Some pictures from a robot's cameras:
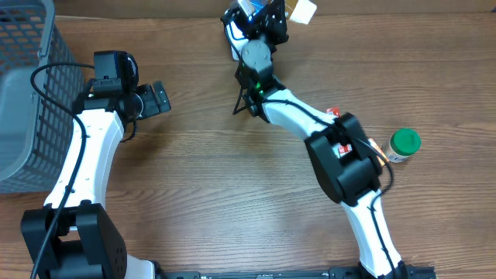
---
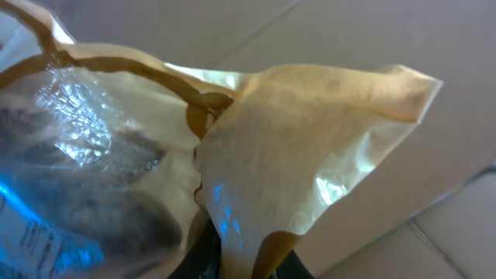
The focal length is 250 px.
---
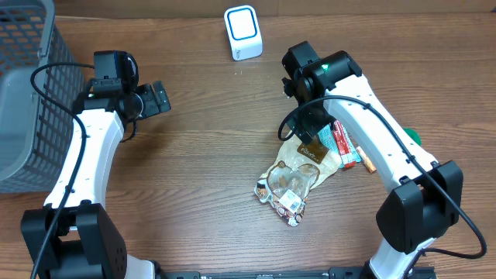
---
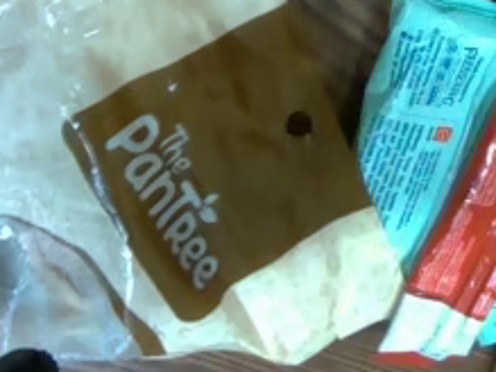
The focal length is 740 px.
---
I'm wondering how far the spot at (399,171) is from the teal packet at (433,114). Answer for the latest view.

about 2.1 centimetres

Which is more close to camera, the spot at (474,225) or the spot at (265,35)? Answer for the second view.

the spot at (265,35)

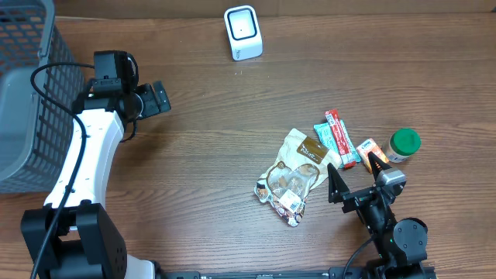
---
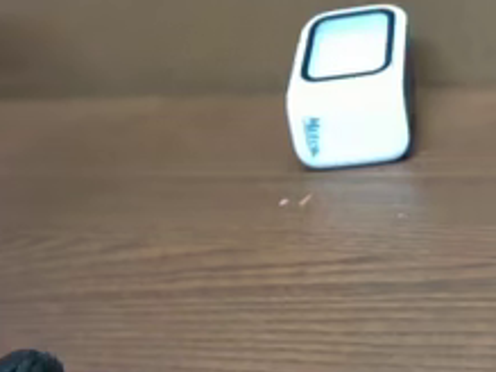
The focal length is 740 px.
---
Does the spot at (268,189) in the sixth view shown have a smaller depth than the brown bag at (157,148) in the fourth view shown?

no

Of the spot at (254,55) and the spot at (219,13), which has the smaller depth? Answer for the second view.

the spot at (219,13)

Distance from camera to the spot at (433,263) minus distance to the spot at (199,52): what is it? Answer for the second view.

about 43.8 centimetres

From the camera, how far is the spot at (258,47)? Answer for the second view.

about 22.9 centimetres

